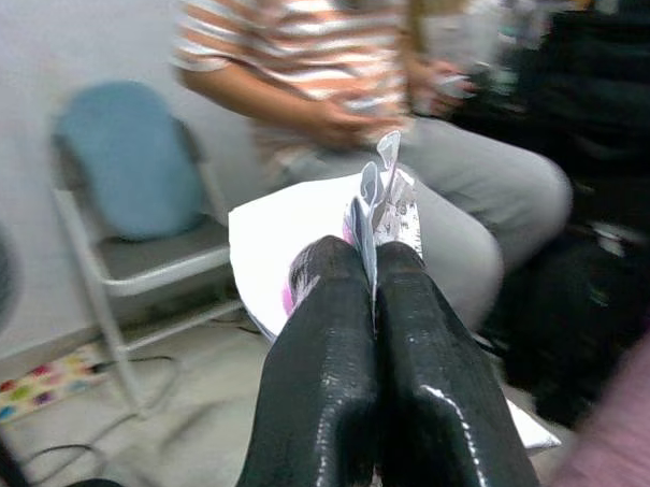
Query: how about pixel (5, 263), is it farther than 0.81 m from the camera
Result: no
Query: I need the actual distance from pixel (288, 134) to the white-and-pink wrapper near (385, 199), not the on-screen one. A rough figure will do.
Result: 76 cm
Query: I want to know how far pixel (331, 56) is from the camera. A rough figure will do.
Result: 82 cm
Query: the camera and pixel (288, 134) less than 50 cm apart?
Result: no
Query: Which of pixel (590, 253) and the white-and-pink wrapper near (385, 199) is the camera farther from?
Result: pixel (590, 253)
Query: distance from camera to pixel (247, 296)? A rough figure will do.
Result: 12 cm
